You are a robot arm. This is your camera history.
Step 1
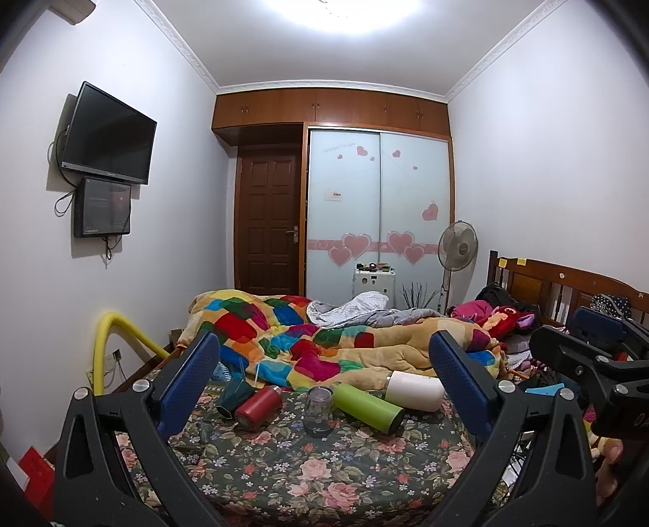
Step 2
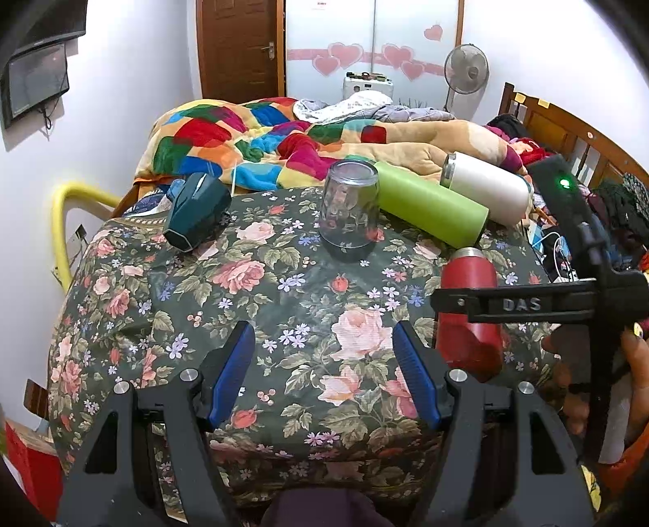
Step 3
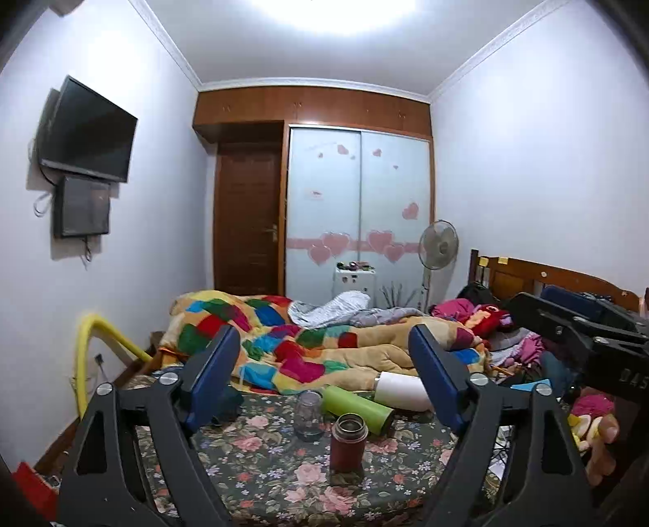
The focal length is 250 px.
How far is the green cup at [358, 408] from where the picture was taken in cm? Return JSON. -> {"value_cm": 45.7}
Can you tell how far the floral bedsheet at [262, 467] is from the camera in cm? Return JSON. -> {"value_cm": 33.9}
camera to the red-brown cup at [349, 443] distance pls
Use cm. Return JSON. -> {"value_cm": 31.7}
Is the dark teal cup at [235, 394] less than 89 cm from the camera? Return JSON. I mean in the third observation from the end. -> {"value": true}
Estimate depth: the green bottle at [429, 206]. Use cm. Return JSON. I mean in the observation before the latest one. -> {"value_cm": 27.4}
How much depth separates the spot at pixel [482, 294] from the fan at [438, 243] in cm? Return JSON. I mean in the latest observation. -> {"value_cm": 59.0}
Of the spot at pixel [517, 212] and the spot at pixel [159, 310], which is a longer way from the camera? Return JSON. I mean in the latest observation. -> {"value": "spot at pixel [159, 310]"}
